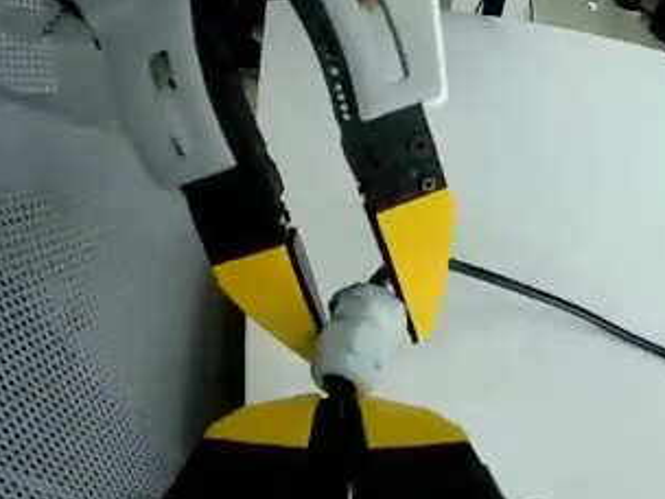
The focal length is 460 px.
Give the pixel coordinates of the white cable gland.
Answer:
[353, 320]

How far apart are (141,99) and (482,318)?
225 millimetres

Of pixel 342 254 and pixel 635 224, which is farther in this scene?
pixel 635 224

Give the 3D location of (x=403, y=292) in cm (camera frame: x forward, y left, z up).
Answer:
(13.1, -2.0, -1.2)

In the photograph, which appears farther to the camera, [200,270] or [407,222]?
[200,270]

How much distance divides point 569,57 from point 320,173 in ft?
1.302

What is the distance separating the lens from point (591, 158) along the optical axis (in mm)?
368

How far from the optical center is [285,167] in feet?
1.064

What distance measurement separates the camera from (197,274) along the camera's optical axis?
27.0 centimetres

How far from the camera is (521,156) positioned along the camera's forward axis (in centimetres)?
35.8

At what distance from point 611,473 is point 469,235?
182 mm

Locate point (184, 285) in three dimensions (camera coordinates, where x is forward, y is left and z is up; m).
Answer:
(0.261, 0.086, -0.022)

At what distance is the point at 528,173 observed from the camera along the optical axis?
0.346 m

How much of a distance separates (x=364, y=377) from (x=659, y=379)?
243 mm

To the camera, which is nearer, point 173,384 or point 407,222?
point 407,222

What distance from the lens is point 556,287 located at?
28.0cm

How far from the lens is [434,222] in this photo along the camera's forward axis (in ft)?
0.399

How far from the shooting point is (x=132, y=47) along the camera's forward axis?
91 millimetres
